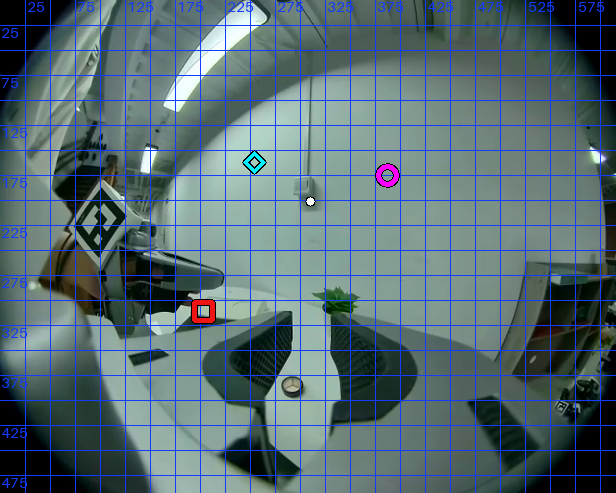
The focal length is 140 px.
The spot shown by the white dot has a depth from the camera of 67.6 cm.
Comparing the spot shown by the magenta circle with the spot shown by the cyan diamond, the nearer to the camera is the spot shown by the magenta circle.
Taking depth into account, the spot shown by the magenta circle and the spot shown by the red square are 86.4 cm apart.
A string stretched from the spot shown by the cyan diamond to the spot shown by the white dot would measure 52.7 cm.
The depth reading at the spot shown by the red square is 42.8 cm.
